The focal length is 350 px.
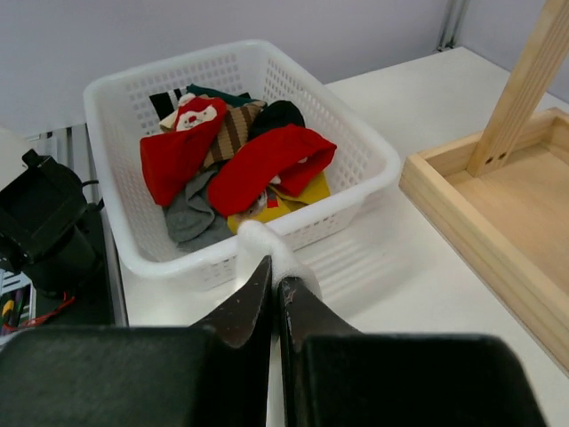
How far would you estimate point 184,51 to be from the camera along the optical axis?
1.848 ft

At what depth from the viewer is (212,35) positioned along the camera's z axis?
565 millimetres

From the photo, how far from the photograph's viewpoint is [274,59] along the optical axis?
486mm

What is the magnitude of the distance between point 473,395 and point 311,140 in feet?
1.26

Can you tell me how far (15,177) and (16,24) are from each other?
33.4cm

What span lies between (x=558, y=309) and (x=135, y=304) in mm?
387

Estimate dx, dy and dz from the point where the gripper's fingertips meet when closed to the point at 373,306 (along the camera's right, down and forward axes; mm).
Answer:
(92, 69, 195)

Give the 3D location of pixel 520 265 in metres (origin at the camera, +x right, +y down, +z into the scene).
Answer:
(0.212, 0.044, 0.309)

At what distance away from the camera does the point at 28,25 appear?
46.3 cm

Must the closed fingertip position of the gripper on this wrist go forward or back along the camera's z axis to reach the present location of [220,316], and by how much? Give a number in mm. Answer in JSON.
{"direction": "back", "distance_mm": 63}

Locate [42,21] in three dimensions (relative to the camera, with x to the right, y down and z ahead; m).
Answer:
(-0.328, -0.263, 0.466)

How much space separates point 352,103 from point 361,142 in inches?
9.56

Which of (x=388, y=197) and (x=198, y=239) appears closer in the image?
(x=198, y=239)

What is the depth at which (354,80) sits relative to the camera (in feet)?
2.06

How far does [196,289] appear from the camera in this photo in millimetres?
355

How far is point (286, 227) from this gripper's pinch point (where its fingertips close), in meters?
0.14

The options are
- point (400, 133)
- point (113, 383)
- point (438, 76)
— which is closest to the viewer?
point (113, 383)

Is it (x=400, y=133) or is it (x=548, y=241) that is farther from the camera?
(x=400, y=133)

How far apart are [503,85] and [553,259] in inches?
14.50

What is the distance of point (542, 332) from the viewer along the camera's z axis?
30.4 centimetres

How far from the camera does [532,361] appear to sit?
30.3 cm

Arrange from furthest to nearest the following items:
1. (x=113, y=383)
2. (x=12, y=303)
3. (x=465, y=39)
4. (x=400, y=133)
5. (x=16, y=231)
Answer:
(x=465, y=39), (x=400, y=133), (x=12, y=303), (x=16, y=231), (x=113, y=383)

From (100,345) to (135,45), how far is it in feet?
1.99

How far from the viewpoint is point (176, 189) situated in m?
0.41

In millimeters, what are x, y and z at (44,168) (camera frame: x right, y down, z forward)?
(-195, -39, 279)

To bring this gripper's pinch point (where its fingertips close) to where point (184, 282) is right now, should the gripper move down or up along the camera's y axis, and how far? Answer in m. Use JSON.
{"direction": "down", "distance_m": 0.043}

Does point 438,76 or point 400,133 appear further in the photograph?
point 438,76
